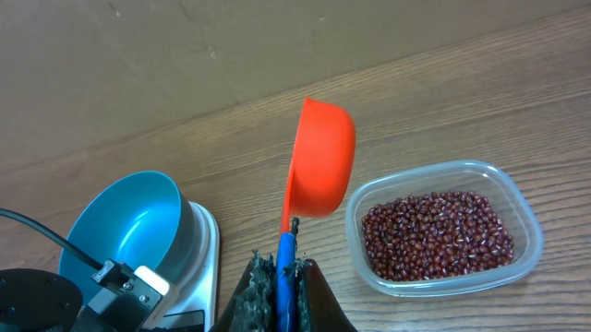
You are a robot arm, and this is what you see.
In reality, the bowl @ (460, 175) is 15.9 centimetres wide.
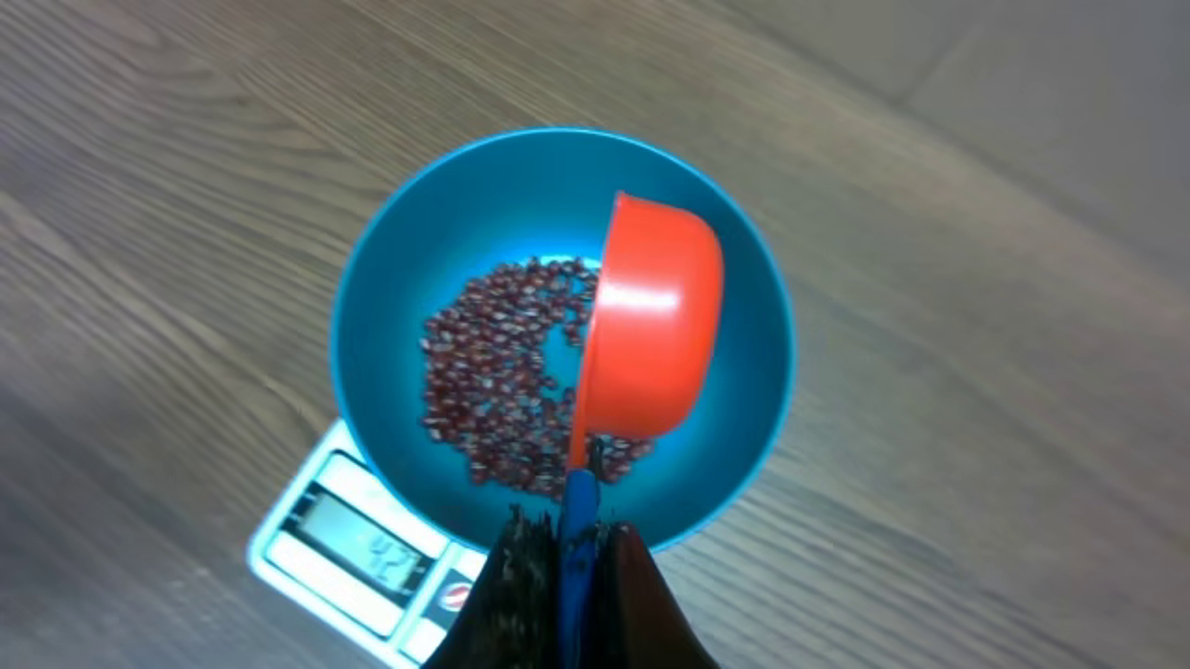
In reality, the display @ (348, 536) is 1.9 centimetres wide.
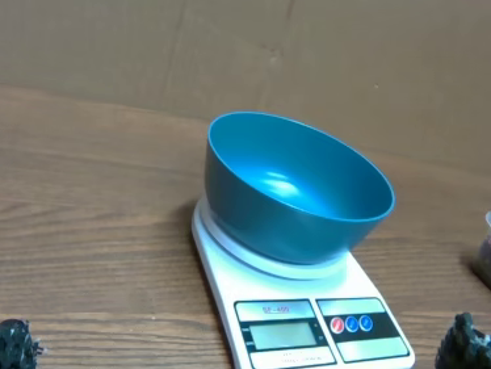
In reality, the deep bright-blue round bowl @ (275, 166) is 13.4 centimetres wide.
